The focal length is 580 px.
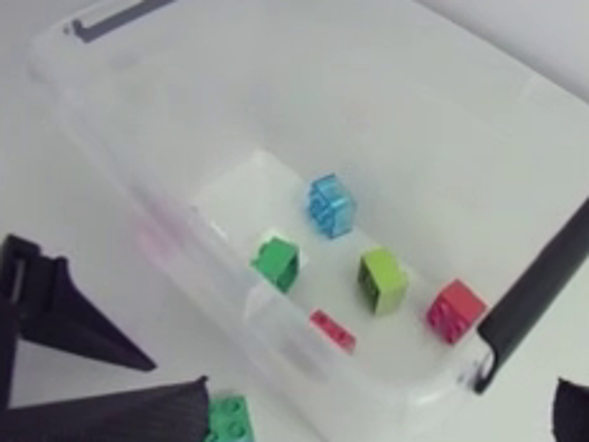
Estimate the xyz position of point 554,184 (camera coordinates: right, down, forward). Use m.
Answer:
(0.135, -0.020, 0.280)

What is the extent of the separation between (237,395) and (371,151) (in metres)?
0.181

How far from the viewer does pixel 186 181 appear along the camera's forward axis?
43.9cm

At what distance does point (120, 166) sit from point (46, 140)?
30.0 centimetres

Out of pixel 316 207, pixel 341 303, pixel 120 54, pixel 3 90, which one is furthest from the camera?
pixel 3 90

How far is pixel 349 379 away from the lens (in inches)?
6.81

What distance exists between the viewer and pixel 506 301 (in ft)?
0.612

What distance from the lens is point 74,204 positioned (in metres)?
0.445

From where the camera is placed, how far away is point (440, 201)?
1.161ft

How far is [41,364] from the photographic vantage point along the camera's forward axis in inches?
14.20

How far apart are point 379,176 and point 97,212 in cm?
22.1

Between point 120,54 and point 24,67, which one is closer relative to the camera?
point 120,54

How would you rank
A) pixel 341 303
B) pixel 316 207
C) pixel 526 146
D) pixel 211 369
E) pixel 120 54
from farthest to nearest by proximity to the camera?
pixel 316 207 → pixel 341 303 → pixel 211 369 → pixel 120 54 → pixel 526 146

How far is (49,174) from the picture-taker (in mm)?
466

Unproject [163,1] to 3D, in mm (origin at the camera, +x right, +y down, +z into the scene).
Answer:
(-85, -136, 338)

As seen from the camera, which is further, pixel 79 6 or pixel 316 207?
pixel 79 6

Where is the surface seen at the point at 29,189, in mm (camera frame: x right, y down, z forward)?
(-227, -28, 455)

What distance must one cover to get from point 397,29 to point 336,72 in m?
0.062

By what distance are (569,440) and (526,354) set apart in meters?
0.302

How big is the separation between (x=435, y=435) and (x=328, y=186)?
186 millimetres

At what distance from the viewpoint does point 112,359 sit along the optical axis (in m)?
0.304

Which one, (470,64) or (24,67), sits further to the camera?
(24,67)

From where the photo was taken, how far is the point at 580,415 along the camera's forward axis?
8.6 centimetres
